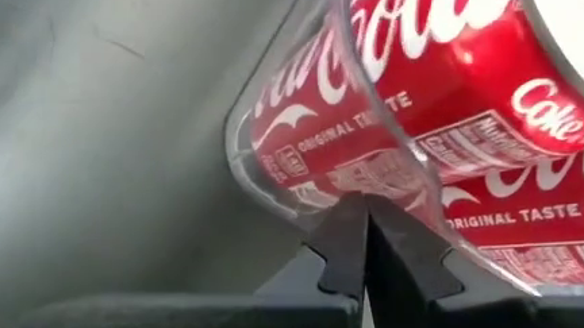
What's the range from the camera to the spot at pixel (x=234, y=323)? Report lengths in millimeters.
36

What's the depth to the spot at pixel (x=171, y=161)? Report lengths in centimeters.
17.0

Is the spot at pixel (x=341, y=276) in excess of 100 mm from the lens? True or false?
false

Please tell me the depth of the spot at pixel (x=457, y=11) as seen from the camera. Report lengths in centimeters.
8.3

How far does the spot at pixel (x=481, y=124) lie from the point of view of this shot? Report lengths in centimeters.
8.9

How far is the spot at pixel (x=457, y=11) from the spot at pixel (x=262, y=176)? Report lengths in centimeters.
11.5

